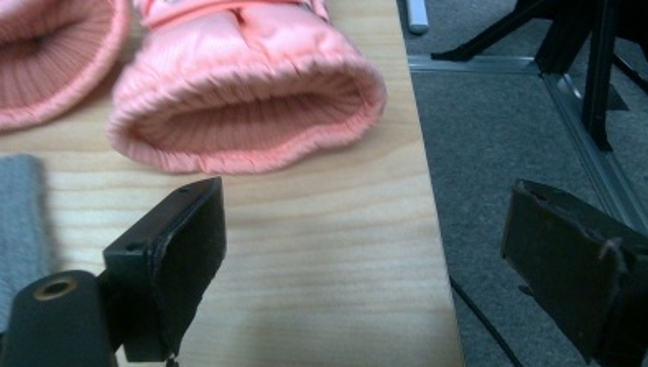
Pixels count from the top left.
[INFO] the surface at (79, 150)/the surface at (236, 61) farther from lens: the surface at (79, 150)
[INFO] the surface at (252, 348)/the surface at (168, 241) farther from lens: the surface at (252, 348)
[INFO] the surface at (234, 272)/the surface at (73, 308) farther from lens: the surface at (234, 272)
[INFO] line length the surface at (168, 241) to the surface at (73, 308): 1.8 centimetres
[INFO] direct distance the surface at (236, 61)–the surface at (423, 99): 103.9 centimetres
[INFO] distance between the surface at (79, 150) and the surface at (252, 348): 12.0 centimetres
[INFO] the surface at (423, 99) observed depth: 107.4 centimetres
